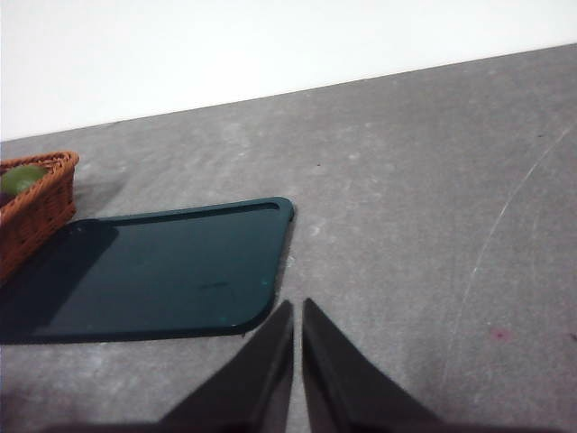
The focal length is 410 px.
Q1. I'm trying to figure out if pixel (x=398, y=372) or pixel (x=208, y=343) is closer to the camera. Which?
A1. pixel (x=398, y=372)

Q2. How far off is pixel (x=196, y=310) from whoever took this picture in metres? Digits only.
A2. 0.298

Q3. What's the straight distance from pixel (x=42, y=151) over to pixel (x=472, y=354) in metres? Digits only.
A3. 0.772

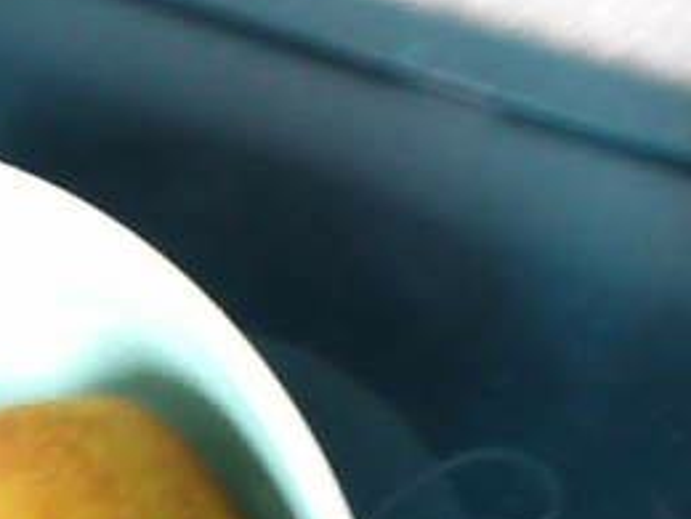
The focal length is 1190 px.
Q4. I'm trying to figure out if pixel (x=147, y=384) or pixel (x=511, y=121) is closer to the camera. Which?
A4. pixel (x=147, y=384)

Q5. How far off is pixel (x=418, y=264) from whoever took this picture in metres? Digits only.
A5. 0.171

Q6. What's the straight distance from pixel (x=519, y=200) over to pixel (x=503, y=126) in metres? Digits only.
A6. 0.011

